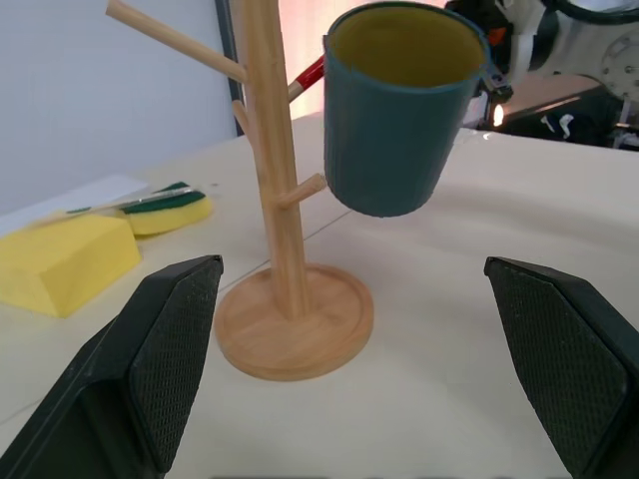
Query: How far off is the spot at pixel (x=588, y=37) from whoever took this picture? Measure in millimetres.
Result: Approximately 275 mm.
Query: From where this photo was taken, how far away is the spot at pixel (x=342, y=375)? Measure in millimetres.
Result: I'd estimate 271 mm.
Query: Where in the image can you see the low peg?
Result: (x=303, y=188)
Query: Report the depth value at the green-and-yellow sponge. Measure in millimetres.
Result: I'd say 463 mm.
